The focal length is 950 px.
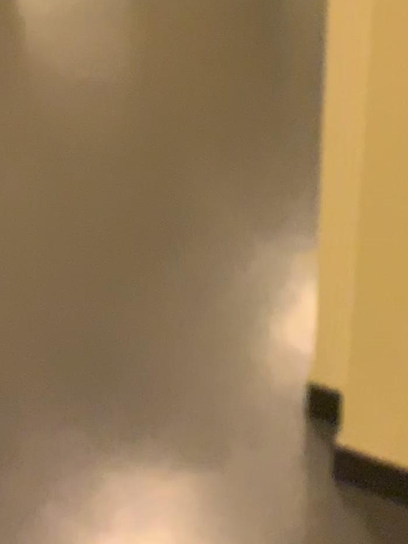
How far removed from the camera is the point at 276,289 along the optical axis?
2.42 m

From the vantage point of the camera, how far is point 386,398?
1669mm

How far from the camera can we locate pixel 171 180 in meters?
2.93

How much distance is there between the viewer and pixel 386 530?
1755mm

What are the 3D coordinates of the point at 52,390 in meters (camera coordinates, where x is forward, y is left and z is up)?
(2.12, 0.33, -0.26)

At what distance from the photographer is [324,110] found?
156 cm

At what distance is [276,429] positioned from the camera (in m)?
2.00

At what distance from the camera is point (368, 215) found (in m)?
1.49

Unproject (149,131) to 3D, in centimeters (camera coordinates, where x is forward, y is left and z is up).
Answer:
(322, 18, 47)

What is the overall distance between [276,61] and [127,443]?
7.07ft

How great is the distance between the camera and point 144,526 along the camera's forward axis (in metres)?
1.80

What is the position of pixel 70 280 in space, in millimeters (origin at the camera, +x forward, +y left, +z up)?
(2472, 338, -21)

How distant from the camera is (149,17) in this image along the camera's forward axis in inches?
165

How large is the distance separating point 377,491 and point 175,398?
506 millimetres
